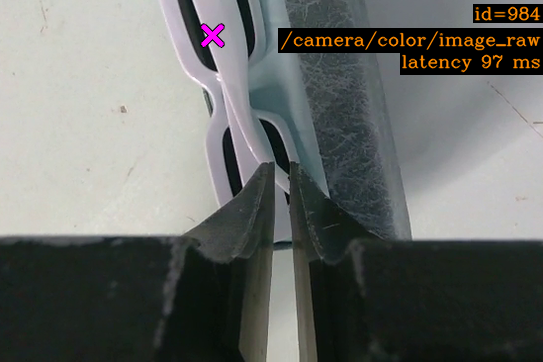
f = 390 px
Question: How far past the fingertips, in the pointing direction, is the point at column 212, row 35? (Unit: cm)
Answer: around 5.0 cm

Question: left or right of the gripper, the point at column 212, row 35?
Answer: left

